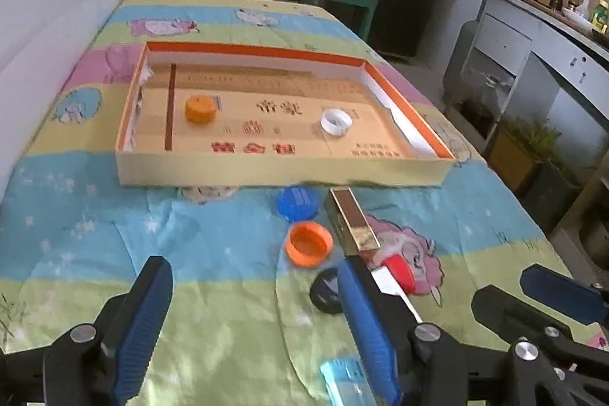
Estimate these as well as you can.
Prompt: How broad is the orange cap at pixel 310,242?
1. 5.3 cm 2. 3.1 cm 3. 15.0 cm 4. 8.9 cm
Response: 2. 3.1 cm

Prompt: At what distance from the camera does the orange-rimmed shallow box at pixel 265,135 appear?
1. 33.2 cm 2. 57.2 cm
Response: 1. 33.2 cm

